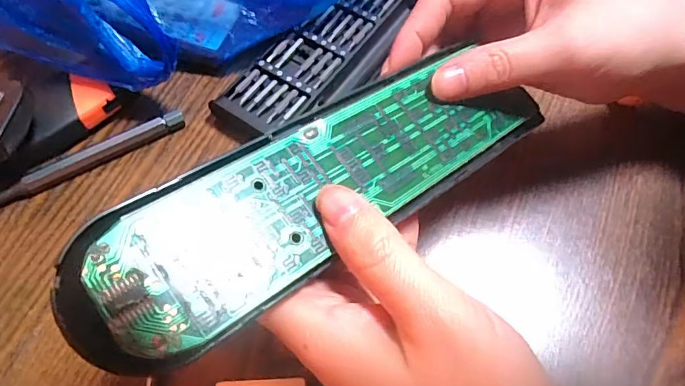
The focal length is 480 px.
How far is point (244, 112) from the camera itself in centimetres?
26.6

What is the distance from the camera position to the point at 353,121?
0.171 meters

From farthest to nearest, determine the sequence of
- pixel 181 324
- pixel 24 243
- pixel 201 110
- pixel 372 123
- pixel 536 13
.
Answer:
pixel 201 110
pixel 24 243
pixel 536 13
pixel 372 123
pixel 181 324

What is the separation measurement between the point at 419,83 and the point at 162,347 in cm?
13.3

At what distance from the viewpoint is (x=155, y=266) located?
12.4 centimetres

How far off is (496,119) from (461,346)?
0.106 meters

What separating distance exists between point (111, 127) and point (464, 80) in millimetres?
202

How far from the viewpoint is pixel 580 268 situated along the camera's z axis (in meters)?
0.247

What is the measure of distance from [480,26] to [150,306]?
179 millimetres

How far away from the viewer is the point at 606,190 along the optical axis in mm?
270

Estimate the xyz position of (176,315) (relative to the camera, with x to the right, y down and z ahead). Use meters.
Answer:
(-0.043, 0.032, 0.121)

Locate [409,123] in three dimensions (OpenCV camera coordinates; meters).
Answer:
(0.025, -0.026, 0.179)

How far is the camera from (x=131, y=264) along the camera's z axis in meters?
0.122

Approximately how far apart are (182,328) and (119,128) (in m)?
0.194

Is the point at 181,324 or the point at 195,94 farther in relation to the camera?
the point at 195,94

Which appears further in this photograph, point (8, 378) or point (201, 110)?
point (201, 110)

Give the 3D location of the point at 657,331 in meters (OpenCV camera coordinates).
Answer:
(0.149, 0.066, 0.234)

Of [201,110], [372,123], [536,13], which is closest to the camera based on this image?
[372,123]

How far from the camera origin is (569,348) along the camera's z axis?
23.0cm

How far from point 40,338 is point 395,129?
0.628ft

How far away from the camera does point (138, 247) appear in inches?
4.90

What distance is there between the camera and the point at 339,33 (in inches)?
11.90
